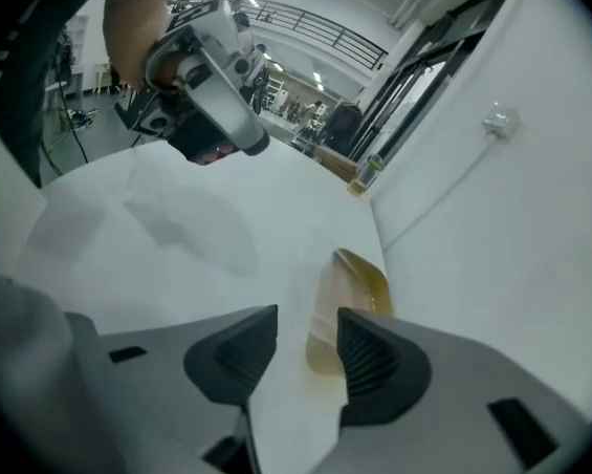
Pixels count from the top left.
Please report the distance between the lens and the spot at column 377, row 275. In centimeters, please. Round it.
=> 26 cm
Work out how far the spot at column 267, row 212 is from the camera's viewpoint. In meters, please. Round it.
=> 0.30 m
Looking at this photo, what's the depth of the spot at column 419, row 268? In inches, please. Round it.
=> 13 in
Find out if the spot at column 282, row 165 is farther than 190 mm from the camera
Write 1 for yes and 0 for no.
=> 1
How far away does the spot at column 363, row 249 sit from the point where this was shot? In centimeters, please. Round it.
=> 40 cm
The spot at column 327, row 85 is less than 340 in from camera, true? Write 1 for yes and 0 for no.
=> 1
